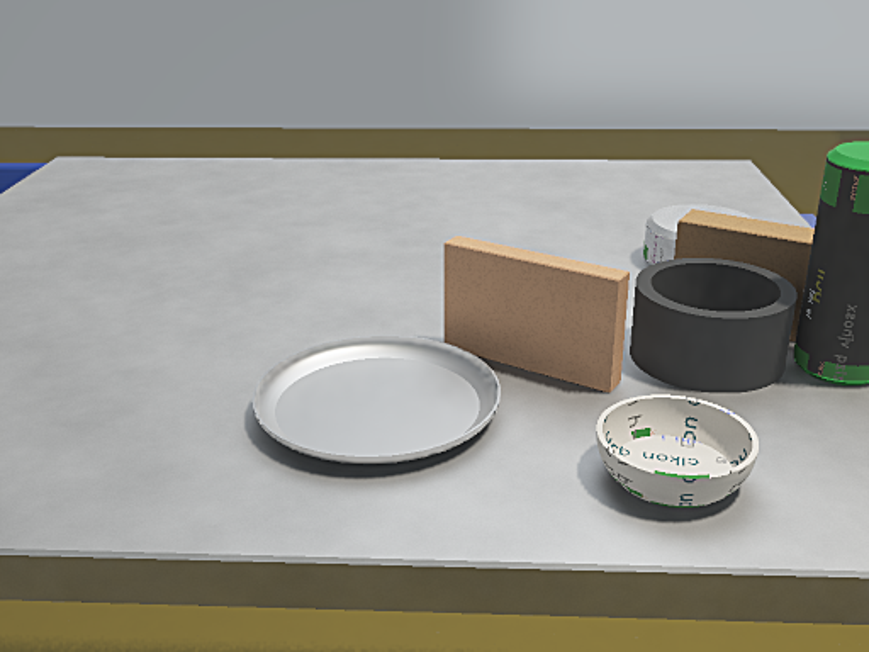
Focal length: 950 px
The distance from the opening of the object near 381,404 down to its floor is 1.0 cm.
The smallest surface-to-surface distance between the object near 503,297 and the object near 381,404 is 1.7 cm.
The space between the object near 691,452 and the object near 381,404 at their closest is 5.8 cm.
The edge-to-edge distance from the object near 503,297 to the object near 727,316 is 2.1 cm.
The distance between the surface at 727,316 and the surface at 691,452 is 9.0 cm.
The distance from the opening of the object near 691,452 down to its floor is 1.9 cm.
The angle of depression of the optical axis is 25 degrees.
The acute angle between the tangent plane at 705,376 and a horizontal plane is 90 degrees.
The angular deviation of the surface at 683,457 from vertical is 90 degrees.
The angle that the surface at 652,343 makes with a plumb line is 0 degrees.
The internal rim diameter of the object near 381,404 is 13.6 cm.
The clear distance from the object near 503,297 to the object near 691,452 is 4.6 cm.
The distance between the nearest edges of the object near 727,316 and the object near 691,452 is 5.4 cm.
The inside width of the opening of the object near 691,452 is 7.2 cm.
